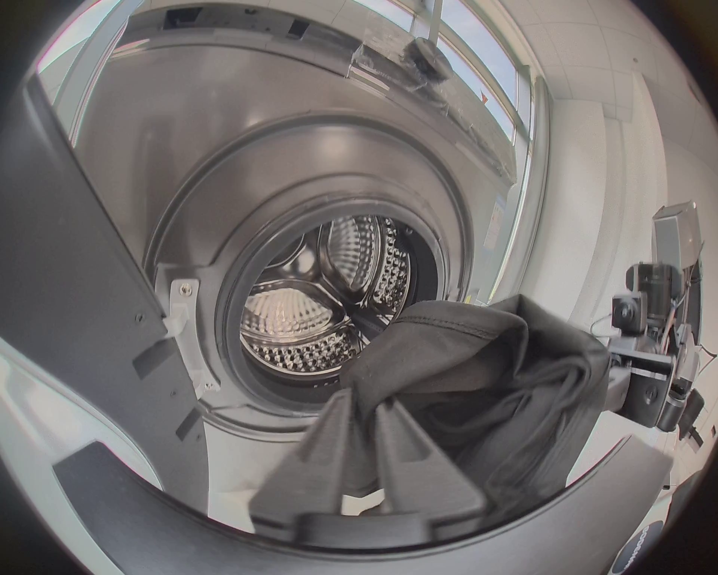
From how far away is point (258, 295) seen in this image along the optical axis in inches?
17.91

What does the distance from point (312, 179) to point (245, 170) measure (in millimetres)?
54

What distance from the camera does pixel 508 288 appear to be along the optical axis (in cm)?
180.2

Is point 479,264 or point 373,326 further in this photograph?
point 373,326

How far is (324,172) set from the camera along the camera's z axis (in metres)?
0.151

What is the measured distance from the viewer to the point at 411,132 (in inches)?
6.27

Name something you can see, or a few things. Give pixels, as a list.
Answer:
- dark cloth (487,374)

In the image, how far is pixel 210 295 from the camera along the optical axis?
13.9 cm

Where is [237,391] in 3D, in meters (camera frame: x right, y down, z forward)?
(-0.140, 0.120, 0.185)

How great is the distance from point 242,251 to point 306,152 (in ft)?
0.312

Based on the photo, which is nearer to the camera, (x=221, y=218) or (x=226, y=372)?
(x=221, y=218)

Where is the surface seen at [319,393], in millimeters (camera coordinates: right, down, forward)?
(-66, 181, 302)

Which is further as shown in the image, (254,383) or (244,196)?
(254,383)

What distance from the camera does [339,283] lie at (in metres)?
0.555

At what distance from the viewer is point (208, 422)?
17.1 centimetres

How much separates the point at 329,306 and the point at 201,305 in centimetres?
43.4

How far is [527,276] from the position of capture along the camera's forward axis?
1.737m

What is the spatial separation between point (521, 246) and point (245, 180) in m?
2.382
